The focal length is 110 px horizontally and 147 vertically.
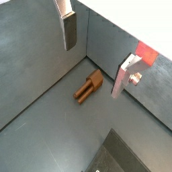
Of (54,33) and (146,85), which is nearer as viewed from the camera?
(146,85)

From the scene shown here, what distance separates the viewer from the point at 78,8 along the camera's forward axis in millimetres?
382

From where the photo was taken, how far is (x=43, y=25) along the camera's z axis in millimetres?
322

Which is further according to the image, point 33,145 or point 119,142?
point 33,145

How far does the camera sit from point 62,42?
0.355 meters

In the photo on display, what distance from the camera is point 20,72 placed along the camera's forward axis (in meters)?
0.296

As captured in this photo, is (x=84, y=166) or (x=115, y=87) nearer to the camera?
(x=115, y=87)

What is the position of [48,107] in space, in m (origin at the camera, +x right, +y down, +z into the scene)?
(-0.108, 0.048, 0.316)

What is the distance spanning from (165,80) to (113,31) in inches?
7.52

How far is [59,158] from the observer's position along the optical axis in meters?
0.253

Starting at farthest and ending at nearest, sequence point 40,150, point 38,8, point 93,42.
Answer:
point 93,42 > point 38,8 > point 40,150

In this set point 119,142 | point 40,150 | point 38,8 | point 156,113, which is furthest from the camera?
point 38,8

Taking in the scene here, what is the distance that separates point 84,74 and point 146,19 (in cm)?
31.4

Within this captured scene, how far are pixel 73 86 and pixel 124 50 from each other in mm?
187

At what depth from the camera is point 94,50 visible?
15.42 inches

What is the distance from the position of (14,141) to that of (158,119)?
1.294ft

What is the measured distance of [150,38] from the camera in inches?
2.53

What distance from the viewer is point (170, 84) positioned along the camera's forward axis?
27.7 centimetres

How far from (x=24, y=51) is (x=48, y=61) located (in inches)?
2.68

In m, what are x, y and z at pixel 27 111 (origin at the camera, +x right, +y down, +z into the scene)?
(-0.166, 0.055, 0.310)

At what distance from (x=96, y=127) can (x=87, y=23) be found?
293 mm

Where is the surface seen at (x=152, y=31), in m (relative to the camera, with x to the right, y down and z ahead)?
(0.041, -0.025, 0.063)

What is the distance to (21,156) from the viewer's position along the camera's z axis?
255mm
